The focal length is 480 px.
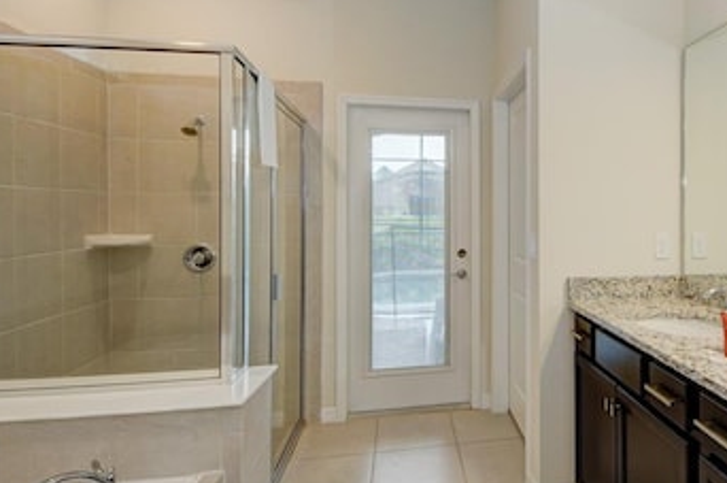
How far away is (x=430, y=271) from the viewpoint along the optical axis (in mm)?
3180

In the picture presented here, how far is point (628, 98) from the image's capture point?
1891 mm

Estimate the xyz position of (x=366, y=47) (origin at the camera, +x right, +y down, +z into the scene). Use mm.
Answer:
(74, -1226, 3058)

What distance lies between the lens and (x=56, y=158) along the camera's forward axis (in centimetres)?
273

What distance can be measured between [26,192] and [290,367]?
147 centimetres

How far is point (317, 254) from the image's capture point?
317cm

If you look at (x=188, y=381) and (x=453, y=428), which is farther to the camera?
(x=453, y=428)

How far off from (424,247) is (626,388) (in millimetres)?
1767

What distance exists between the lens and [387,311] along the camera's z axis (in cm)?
323

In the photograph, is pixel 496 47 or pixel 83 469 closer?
pixel 83 469

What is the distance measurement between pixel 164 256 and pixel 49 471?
122 cm

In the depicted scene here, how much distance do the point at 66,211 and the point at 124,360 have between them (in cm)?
78

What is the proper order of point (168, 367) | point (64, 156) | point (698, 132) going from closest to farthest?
1. point (698, 132)
2. point (168, 367)
3. point (64, 156)

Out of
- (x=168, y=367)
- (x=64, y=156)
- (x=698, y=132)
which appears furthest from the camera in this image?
(x=64, y=156)

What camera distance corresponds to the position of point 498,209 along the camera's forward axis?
291cm

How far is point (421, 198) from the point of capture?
3.15 metres

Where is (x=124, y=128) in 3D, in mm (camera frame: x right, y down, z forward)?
(-1186, -625, 2984)

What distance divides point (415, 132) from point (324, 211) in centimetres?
76

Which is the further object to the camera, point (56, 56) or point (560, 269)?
point (56, 56)

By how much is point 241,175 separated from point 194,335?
755 millimetres

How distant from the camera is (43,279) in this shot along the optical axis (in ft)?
8.77

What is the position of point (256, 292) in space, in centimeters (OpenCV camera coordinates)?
(-40, 21, 230)

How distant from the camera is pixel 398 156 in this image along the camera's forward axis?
315cm
